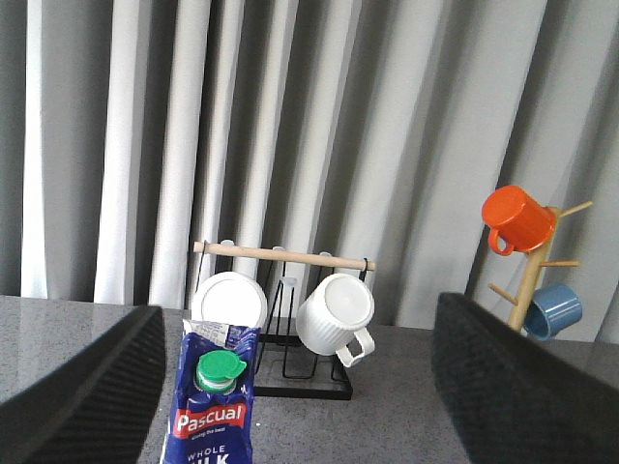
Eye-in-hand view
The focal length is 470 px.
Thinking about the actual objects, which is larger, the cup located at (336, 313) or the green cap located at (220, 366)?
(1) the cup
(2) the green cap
(1) the cup
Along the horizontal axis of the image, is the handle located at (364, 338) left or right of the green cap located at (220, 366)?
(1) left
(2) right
(2) right
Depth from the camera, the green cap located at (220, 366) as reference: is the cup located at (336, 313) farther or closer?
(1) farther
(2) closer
(1) farther
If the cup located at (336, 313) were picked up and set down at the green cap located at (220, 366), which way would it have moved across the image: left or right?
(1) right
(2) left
(2) left
